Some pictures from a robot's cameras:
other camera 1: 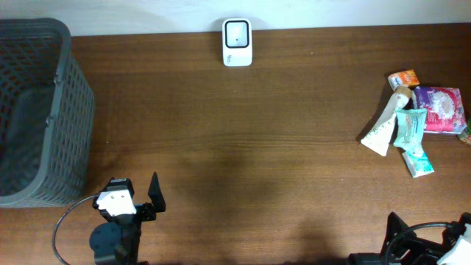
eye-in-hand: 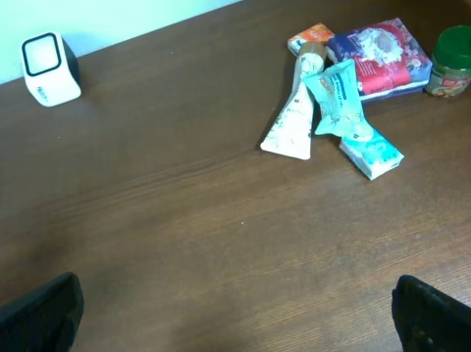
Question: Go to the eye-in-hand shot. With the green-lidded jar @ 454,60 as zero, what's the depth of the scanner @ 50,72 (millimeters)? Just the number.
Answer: 173

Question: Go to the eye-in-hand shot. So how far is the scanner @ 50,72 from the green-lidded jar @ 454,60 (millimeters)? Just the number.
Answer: 697

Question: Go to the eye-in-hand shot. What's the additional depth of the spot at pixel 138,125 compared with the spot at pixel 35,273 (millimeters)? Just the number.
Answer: 113

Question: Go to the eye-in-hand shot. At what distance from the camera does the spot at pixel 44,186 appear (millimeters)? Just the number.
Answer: 563

